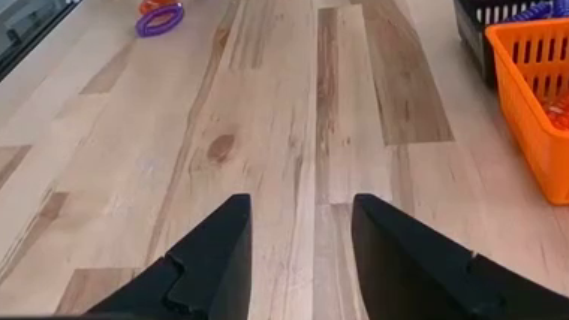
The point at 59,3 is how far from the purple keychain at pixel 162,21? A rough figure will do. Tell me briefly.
It comes to 21 centimeters.

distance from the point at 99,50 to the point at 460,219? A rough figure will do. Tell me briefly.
They're about 39 centimeters apart.

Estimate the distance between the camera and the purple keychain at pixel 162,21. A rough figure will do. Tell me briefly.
It's about 51 centimeters away.

